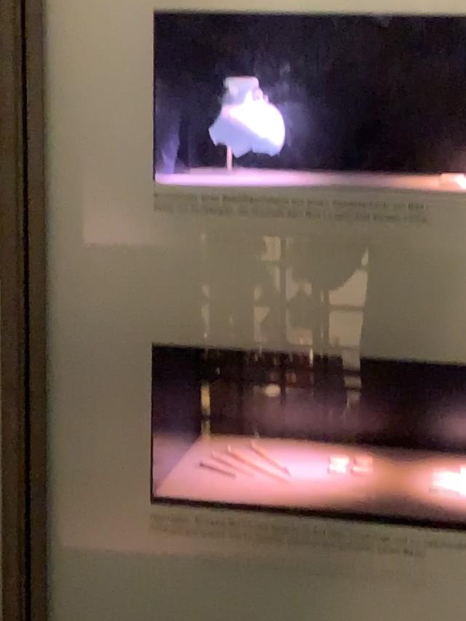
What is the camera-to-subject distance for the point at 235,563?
110 cm

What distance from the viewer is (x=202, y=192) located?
3.37 feet

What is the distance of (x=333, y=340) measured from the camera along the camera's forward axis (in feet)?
3.41

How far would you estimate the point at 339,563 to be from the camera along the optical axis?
1083 millimetres

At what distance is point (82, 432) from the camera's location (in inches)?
43.7

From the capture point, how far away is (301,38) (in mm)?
991

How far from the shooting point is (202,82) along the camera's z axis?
3.90 ft

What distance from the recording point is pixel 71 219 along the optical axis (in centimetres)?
106
